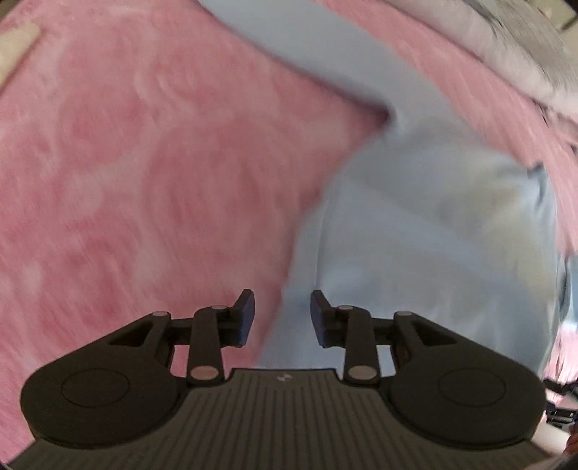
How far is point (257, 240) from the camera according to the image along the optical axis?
0.562 ft

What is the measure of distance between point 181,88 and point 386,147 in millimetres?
180

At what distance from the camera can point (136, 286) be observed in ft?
0.485

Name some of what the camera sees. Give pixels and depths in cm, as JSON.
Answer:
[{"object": "pink fleece blanket", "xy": [144, 162], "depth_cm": 16.1}, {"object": "light blue shirt", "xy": [433, 224], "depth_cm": 20.4}]

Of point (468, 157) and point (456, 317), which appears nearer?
point (456, 317)

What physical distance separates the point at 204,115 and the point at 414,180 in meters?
0.181

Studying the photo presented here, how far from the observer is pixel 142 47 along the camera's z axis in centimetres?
17.6

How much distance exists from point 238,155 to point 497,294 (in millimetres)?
283

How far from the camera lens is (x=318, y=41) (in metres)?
0.229

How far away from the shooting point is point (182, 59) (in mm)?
186

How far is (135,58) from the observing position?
0.173 m

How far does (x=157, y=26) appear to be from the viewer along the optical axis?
183 mm

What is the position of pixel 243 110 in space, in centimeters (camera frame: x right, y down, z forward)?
(-3.2, -10.1, 18.9)

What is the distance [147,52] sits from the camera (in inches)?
6.97

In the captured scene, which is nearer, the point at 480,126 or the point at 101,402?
the point at 101,402

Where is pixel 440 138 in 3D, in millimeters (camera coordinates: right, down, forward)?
(166, -110, 237)

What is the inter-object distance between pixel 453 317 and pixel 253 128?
0.224 metres
